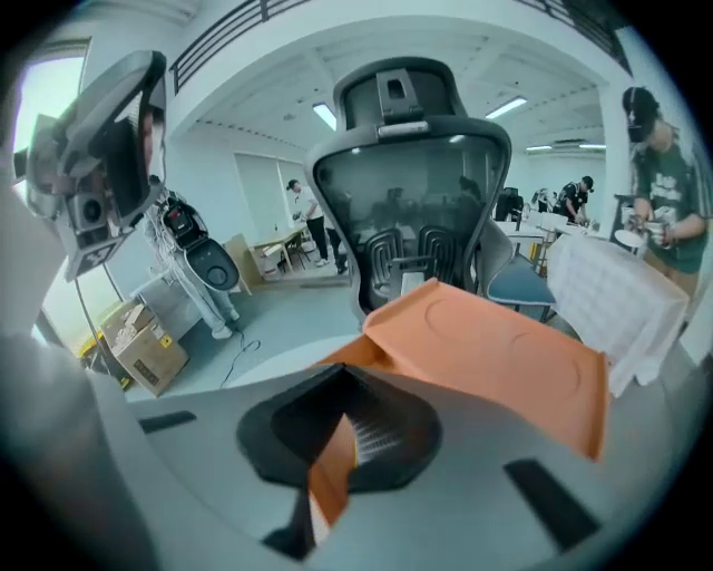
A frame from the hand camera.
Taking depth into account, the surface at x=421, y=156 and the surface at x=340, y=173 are 193 mm apart.
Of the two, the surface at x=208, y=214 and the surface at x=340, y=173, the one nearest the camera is the surface at x=340, y=173.
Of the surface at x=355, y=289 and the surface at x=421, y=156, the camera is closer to the surface at x=421, y=156.
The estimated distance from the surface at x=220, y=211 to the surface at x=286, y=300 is 1853 mm.
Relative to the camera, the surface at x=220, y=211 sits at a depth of 2149 mm.
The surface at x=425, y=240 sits 480 mm from the camera.
